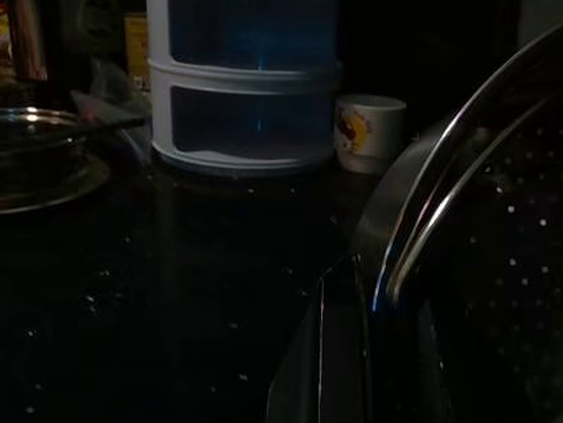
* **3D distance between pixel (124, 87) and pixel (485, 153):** 83.0 centimeters
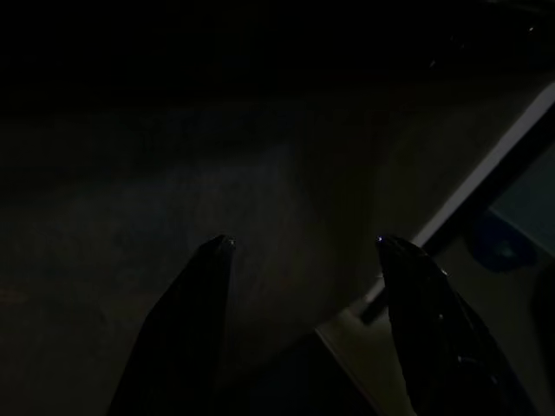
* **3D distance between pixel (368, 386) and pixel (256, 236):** 72.1 centimeters
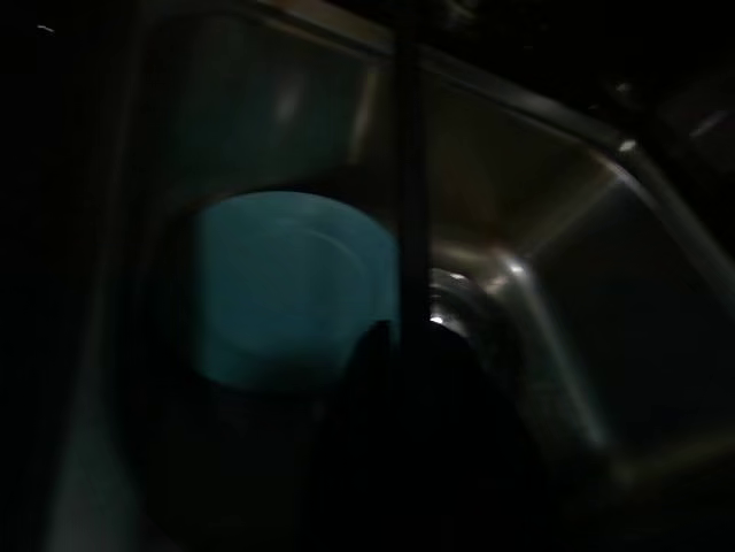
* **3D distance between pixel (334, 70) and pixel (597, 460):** 41.6 centimeters
